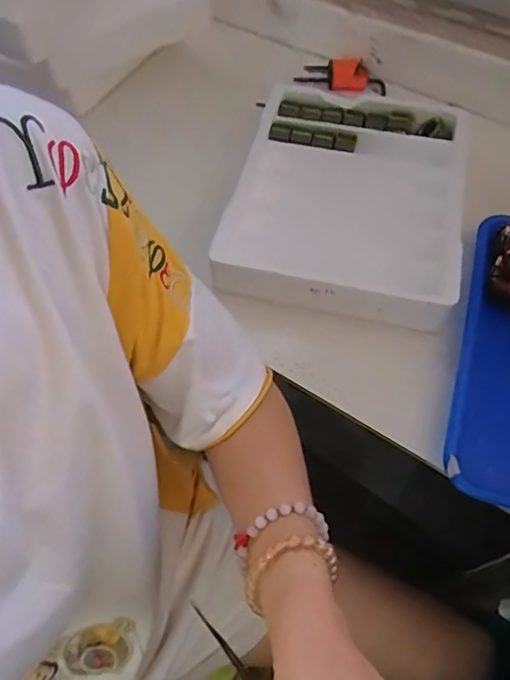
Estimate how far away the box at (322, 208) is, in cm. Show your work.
Opposite edges: (215, 232), (461, 280)
Physical span ≈ 30.0 cm
Span in pixels = sqrt((461 - 215)^2 + (280 - 232)^2) = 251 px
Focal length ≈ 490 px
Distance = focal length * physical span / span in pixels = 490 * 30.0 / 251 = 58.6 cm
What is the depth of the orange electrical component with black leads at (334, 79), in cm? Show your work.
Opposite edges: (293, 78), (385, 86)
Physical span ≈ 13.7 cm
Span in pixels = sqrt((385 - 293)^2 + (86 - 78)^2) = 92 px
Distance = focal length * physical span / span in pixels = 490 * 13.7 / 92 = 73.0 cm
